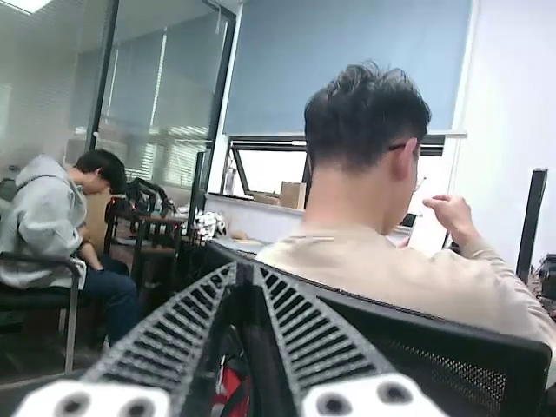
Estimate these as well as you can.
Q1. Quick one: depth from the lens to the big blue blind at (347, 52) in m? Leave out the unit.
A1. 2.6

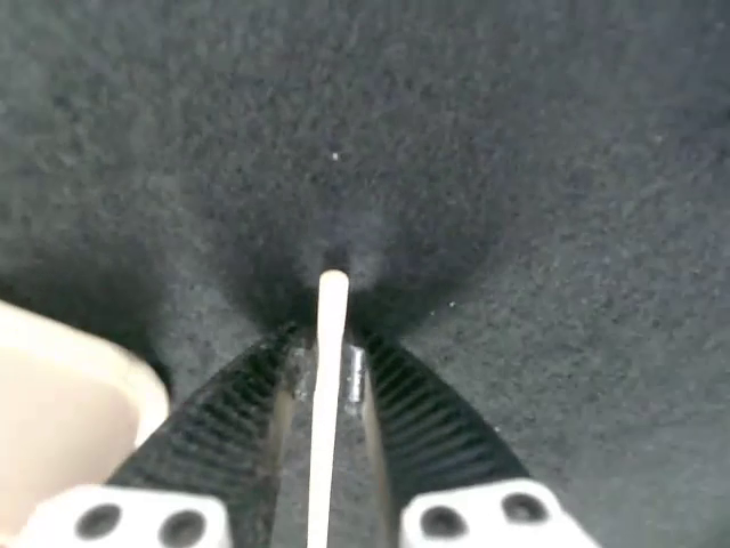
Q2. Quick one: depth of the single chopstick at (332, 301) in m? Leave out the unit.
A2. 0.1

